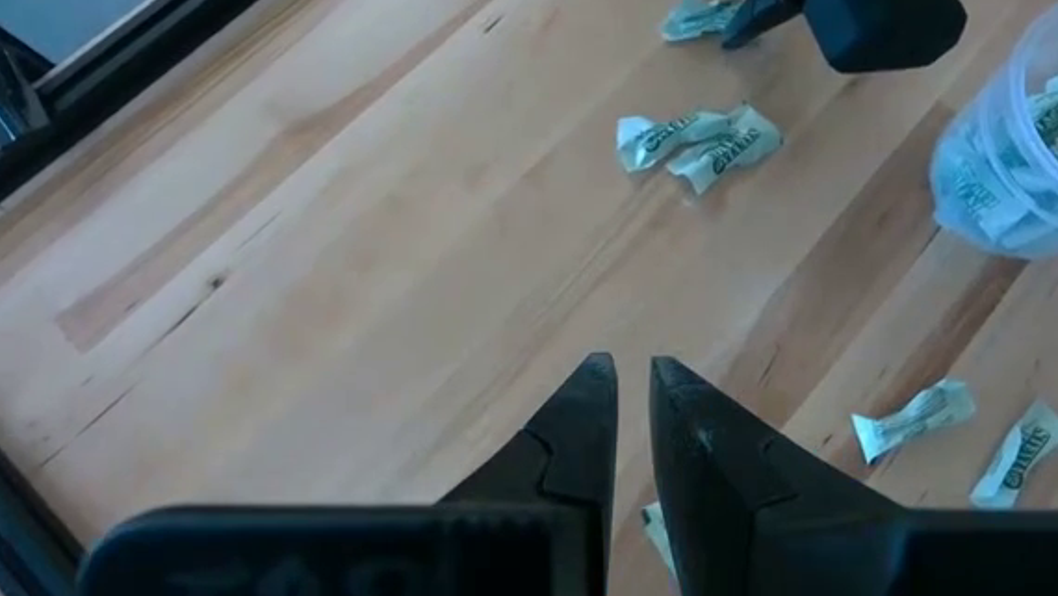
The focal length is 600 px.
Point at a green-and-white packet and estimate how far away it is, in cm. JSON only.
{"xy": [940, 407], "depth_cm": 27.6}
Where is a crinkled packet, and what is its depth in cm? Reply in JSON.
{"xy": [737, 147], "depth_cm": 31.2}
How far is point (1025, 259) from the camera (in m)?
0.308
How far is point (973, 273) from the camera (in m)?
0.305
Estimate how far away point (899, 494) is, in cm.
27.6
